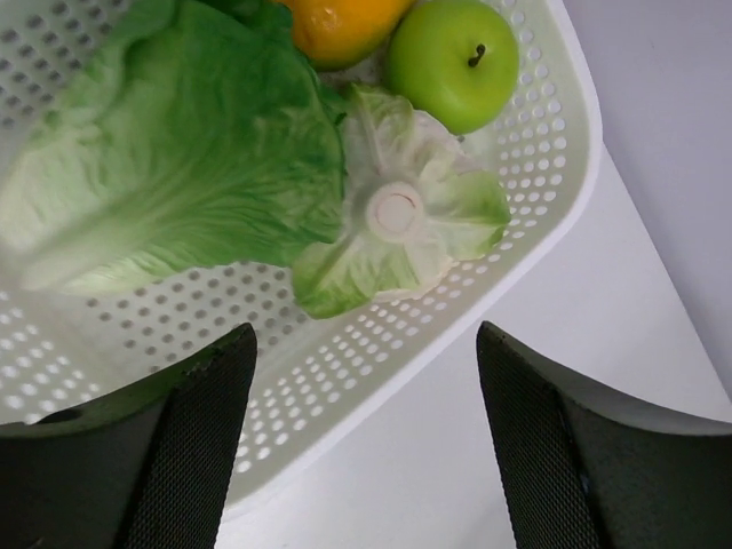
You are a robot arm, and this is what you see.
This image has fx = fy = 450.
Operator: distance camera the spot at 574,382
[A] 9.3 cm [B] 2.7 cm [C] 5.1 cm [D] 1.5 cm
Robot: [A]
Operator: The spot at 620,331: how much farther than the spot at 58,429?
[A] 21.5 cm [B] 34.8 cm
Robot: [B]
Operator: Could you work out the distance between the spot at 444,379 and the spot at 161,399?
[A] 28.4 cm [B] 61.9 cm [C] 6.0 cm [D] 13.1 cm
Robot: [A]
Operator: How much distance separates the camera from the spot at 161,399?
[A] 8.4 cm [B] 17.8 cm [C] 4.0 cm [D] 1.9 cm
Robot: [A]
Operator: Say whether the spot at 702,80 sits closer to the lens than the spot at 590,493 does.
[A] Yes [B] No
Robot: [B]
Operator: The spot at 444,379 is less than 80 cm from camera, true?
[A] No [B] Yes
Robot: [B]
Operator: How far is the spot at 574,382 away from the spot at 620,331?
[A] 81.8 cm [B] 37.4 cm [C] 17.1 cm
Robot: [B]
